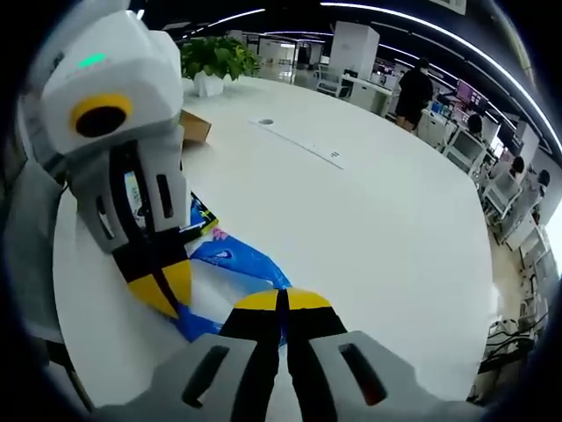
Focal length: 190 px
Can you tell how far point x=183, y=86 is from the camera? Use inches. Approx. 36.0 inches.
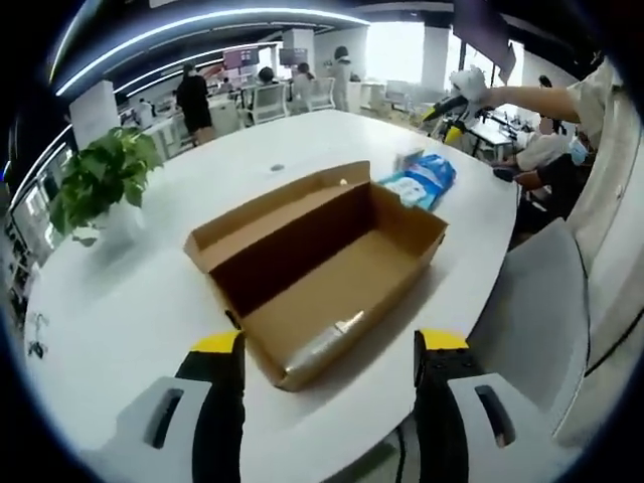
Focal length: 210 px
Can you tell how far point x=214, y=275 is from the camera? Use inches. Approx. 8.9 inches.
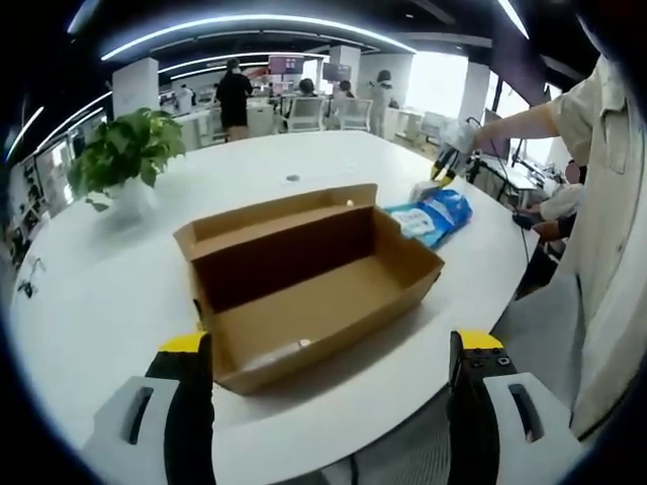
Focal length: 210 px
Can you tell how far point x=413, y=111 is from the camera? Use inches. Approx. 163.9 inches.
